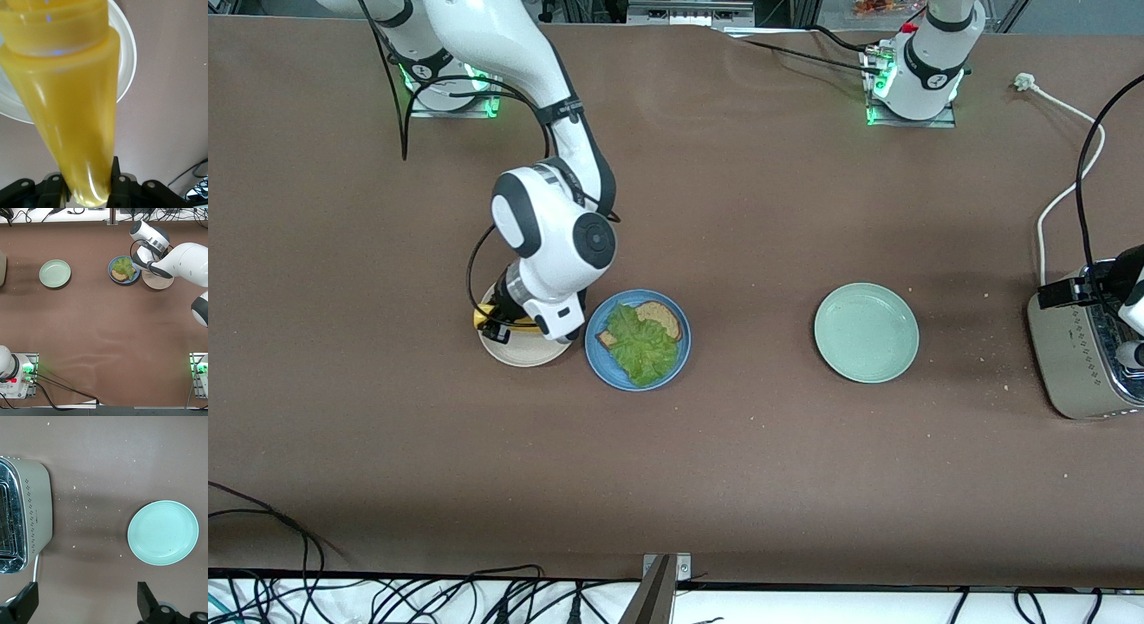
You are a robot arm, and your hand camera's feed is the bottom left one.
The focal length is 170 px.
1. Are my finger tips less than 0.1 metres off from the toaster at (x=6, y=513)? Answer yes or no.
No
